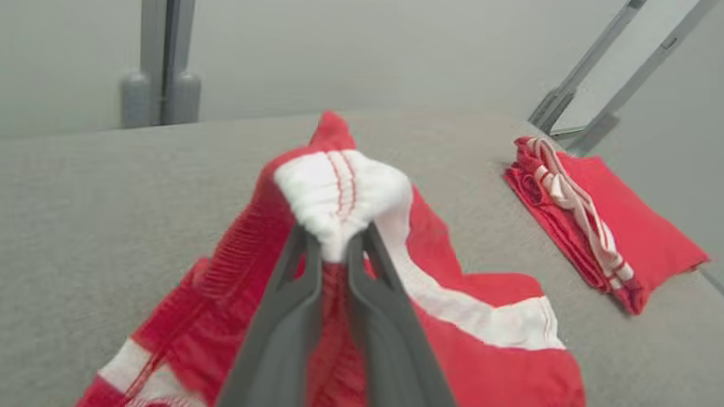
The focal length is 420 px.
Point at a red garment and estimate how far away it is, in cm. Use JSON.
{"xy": [627, 250], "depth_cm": 38.3}
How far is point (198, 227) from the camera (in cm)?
27.5
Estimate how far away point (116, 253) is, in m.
0.24
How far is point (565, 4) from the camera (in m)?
0.92
